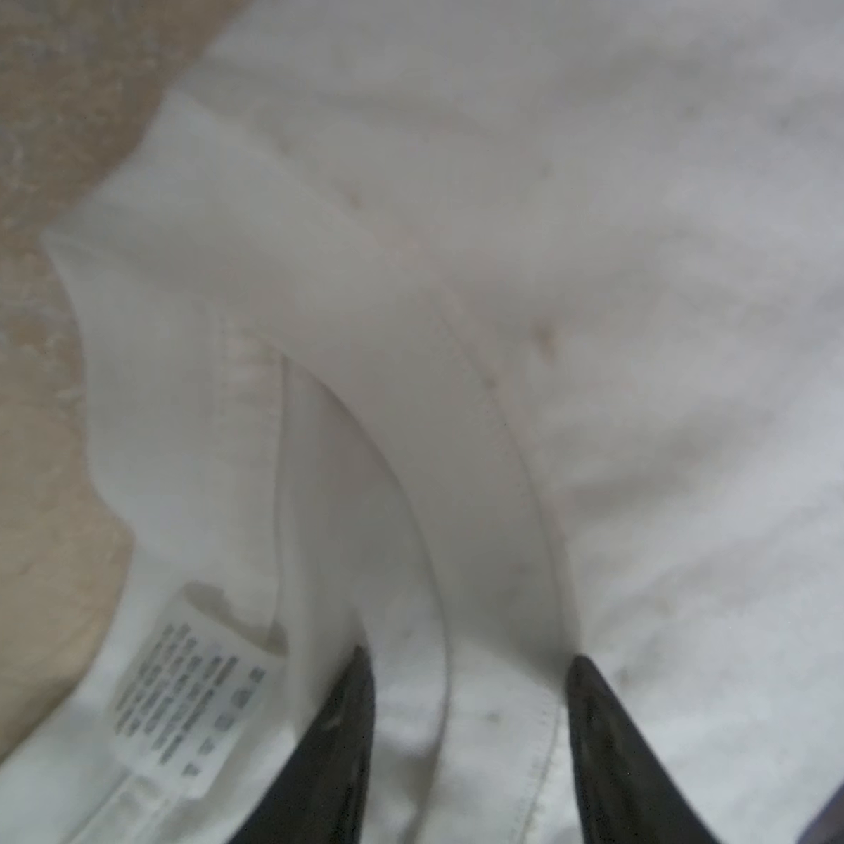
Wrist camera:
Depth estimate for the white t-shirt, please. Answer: Estimated at 8.5 centimetres.
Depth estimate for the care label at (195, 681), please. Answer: Estimated at 8.8 centimetres.
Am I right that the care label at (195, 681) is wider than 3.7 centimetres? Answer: No.
